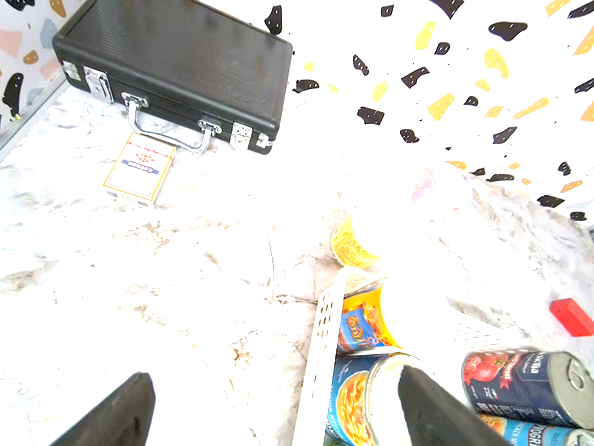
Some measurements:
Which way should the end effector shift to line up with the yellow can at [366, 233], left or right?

right

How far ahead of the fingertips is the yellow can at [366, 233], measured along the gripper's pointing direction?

24.6 centimeters

